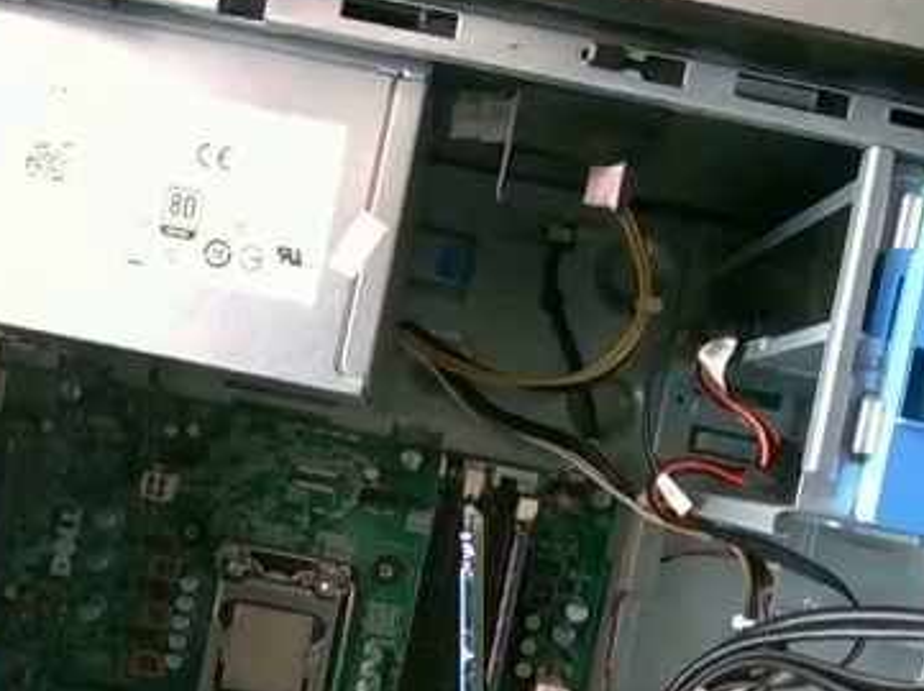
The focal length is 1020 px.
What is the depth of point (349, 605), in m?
0.381
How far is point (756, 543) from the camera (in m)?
0.319
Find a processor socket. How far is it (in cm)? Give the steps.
Position in the image: (280, 620)
Edges: (210, 630), (333, 652)
Apparent size = √((333 − 210)² + (652 − 630)²) = 125 px
True size ≈ 4.7 cm
Depth = focal length × true size / apparent size = 1020 × 4.7 / 125 = 38.4 cm
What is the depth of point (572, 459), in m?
0.377
